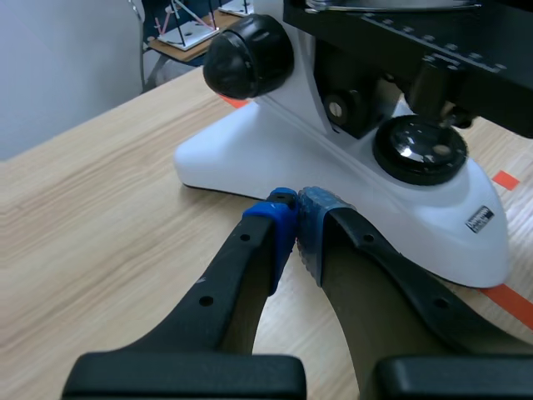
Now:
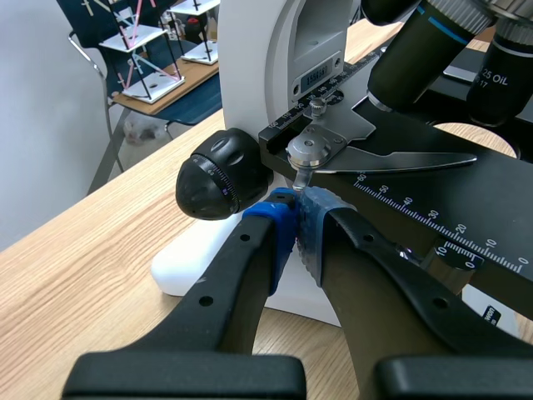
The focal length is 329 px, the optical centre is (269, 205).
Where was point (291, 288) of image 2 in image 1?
[300, 178]
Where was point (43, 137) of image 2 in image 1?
[80, 77]
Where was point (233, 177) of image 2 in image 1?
[256, 53]
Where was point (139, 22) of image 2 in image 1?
out of view
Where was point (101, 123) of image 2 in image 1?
[134, 70]
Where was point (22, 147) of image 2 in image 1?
[59, 84]
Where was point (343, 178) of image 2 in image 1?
[352, 14]
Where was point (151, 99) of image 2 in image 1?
[185, 46]
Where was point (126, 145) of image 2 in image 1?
hidden
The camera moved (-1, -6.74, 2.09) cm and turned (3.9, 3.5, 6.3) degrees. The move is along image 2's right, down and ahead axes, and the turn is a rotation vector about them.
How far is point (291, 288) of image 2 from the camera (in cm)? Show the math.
Match in image 1: (300, 178)
Lens distortion: small
Corrected for the turn = (300, 178) rotated by (-3.9, -3.5, -6.3) degrees = (278, 198)
Shift in y = 198 − 288 = -90 px
Pixels from centre = 198 − 205 = -7 px
Depth = (focal length × move down − pixels from centre × move ahead) ÷ shift = (329 × (-6.74) − (-7) × 2.09) ÷ (-90) = (-2217.46 − (-14.63)) ÷ (-90) = -2202.83 ÷ (-90) = 24.5 cm
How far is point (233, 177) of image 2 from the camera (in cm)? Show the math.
Match in image 1: (256, 53)
Lens distortion: small
Corrected for the turn = (256, 53) rotated by (-3.9, -3.5, -6.3) degrees = (221, 82)
Shift in y = 82 − 177 = -95 px
Pixels from centre = 82 − 205 = -123 px
Depth = (focal length × move down − pixels from centre × move ahead) ÷ shift = (329 × (-6.74) − (-123) × 2.09) ÷ (-95) = (-2217.46 − (-257.07)) ÷ (-95) = -1960.39 ÷ (-95) = 20.6 cm
